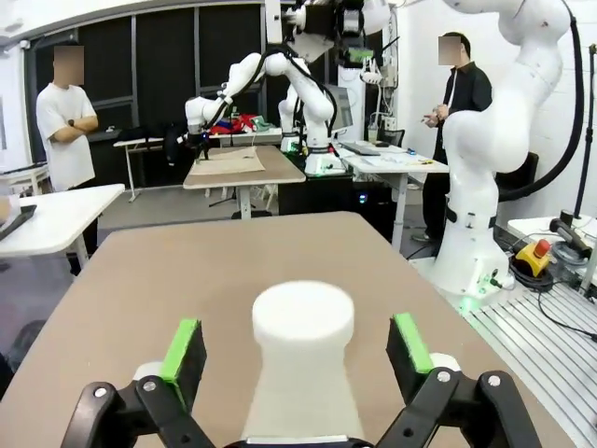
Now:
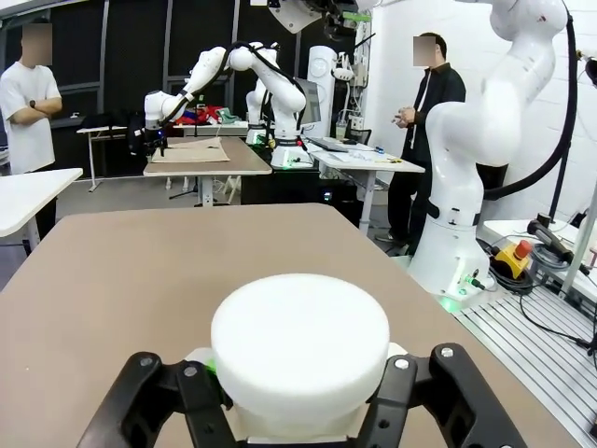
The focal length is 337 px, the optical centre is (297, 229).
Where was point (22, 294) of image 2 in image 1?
[81, 303]
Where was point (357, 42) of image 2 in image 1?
[385, 44]
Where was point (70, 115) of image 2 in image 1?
[106, 129]
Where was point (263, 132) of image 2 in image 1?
[296, 139]
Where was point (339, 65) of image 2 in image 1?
[367, 69]
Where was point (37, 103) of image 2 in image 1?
[76, 121]
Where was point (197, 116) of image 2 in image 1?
[232, 125]
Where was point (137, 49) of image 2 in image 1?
[168, 63]
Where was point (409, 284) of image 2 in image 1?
[423, 286]
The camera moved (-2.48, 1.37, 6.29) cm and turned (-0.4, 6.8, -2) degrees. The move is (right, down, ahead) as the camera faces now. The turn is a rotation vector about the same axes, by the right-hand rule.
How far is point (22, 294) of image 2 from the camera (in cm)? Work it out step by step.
Match in image 1: (81, 303)
Lens distortion: too large to triangulate
Estimated depth ≈ 33.7 cm
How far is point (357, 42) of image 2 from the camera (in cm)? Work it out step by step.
Match in image 1: (385, 44)
Lens distortion: too large to triangulate
Estimated depth ≈ 413.1 cm
